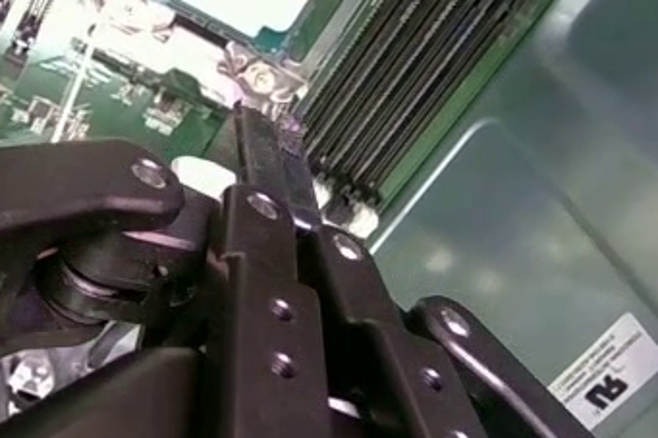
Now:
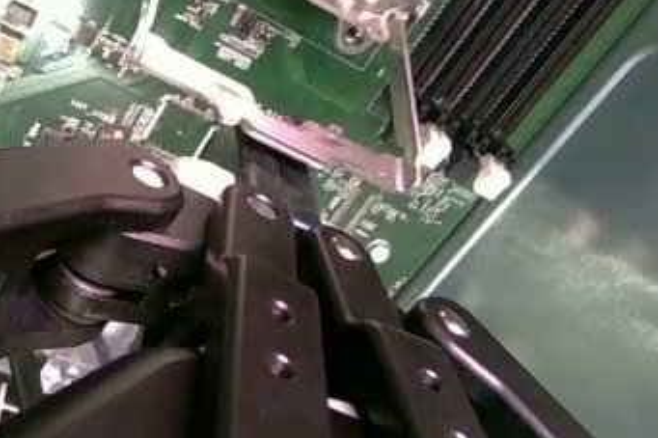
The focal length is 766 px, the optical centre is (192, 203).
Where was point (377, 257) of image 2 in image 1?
hidden
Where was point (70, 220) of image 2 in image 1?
on the gripper
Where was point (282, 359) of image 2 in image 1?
on the gripper
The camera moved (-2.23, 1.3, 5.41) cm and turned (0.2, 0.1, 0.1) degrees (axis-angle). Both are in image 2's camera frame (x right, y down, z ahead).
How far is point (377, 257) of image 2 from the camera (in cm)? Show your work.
Same point in image 1: hidden, so can't triangulate
Depth by eye ≈ 23.4 cm
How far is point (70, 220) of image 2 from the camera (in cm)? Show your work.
Same point in image 1: it moves with the camera, so can't triangulate
Depth by eye ≈ 9.9 cm
